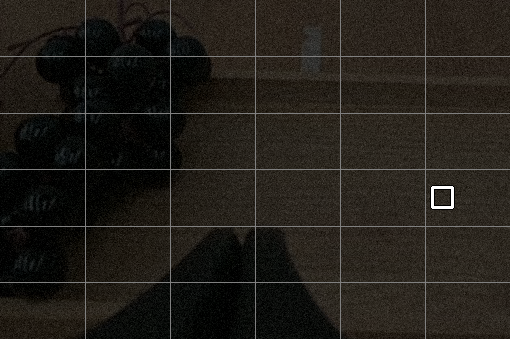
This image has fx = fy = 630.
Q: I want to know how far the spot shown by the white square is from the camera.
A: I'd say 0.290 m.
